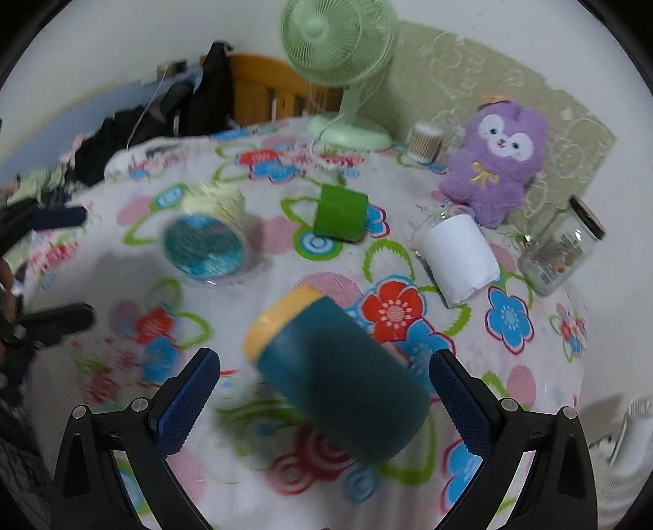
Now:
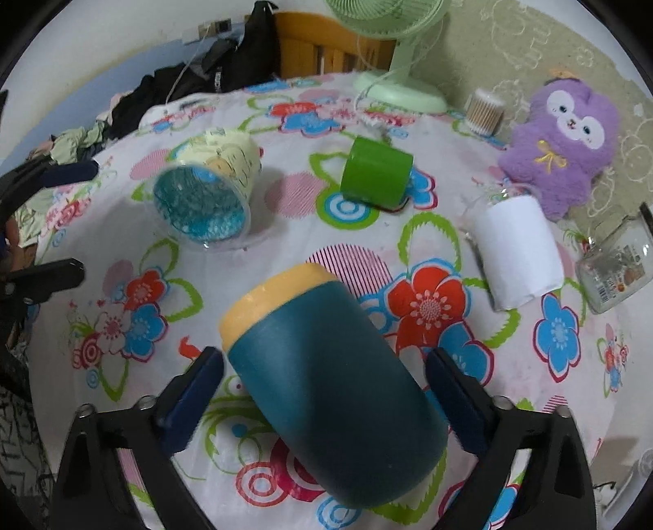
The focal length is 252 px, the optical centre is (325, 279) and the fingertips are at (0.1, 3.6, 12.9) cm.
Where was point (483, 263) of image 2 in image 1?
[432, 273]
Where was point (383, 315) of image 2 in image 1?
[360, 322]
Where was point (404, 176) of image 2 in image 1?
[362, 213]
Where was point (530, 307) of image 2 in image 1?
[477, 300]
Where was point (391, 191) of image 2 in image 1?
[352, 226]
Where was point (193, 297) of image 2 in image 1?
[203, 327]
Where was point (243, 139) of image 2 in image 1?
[234, 191]
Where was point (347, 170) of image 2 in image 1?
[318, 213]
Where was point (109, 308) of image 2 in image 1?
[120, 344]
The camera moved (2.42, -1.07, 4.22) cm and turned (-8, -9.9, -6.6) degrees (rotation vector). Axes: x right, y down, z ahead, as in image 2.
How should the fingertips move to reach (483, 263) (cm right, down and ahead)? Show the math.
Same point in image 1: (432, 273)
Lens distortion: too large to triangulate
Depth: about 16.2 cm
Right of the camera: about 11.9 cm
Down from the camera: about -1.2 cm
From the fingertips = (right, down, depth) - fingertips = (11.9, -1.2, 16.2) - (0.1, 3.6, 12.9) = (11.8, -4.8, 3.3) cm
Would the fingertips close on that exact spot? no
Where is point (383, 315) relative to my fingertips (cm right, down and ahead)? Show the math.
Same point in image 1: (360, 322)
Lens distortion: small
Without the rotation = (360, 322) rotated by (8, 9.9, 6.6) degrees = (402, 294)
Shift in y = 294 - 315 = -21 px
Pixels from centre = 294 - 279 = 15 px
Depth = (focal length * move down - pixels from centre * move ahead) / shift = (252 * (-1.07) - 15 * 4.22) / (-21) = (-269.64 - 63.3) / (-21) = -332.94 / (-21) = 15.9 cm
Right of the camera = (x - centre x) * depth / focal length = (383 - 325) * 15.9 / 252 = 3.7 cm
Down from the camera = (y - centre y) * depth / focal length = (315 - 279) * 15.9 / 252 = 2.3 cm
From the fingertips = (right, down, depth) - fingertips = (3.7, 2.3, 15.9) - (0.1, 3.6, 12.9) = (3.6, -1.3, 3.0) cm
Would the fingertips close on that exact spot? no
